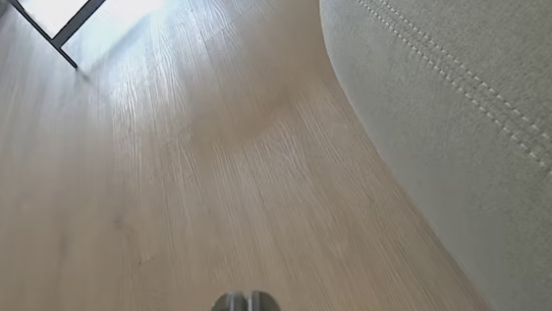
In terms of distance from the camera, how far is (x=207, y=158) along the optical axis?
923 millimetres

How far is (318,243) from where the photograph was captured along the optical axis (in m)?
0.670

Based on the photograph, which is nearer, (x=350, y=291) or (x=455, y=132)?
(x=455, y=132)

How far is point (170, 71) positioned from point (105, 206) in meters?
0.380

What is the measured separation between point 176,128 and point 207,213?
0.920 ft

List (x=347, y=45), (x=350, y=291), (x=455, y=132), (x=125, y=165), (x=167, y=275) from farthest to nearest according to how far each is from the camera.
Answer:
(x=125, y=165) > (x=167, y=275) > (x=350, y=291) > (x=347, y=45) > (x=455, y=132)

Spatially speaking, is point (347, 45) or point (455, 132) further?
point (347, 45)

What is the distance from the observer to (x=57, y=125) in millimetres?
1437

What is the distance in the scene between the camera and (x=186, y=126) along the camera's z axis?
40.63 inches

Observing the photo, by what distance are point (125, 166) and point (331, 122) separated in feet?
1.641

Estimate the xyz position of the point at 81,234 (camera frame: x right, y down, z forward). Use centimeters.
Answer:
(-40.6, 16.2, 100.8)

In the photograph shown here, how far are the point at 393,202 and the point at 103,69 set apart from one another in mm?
1114

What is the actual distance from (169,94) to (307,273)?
661 millimetres

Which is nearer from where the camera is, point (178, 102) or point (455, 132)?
point (455, 132)

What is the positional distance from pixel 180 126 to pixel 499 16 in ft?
2.703

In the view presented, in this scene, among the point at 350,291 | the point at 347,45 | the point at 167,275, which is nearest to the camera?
the point at 347,45

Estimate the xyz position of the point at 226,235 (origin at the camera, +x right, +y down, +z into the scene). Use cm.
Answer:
(-7.8, 12.4, 77.2)

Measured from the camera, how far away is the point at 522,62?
0.847 feet

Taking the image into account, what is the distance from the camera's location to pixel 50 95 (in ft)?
5.339

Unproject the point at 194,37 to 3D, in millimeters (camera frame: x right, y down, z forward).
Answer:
(-204, -289, 1271)

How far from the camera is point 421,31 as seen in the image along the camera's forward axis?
0.323 m

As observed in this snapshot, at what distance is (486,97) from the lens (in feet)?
0.883

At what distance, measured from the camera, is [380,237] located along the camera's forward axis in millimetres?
628
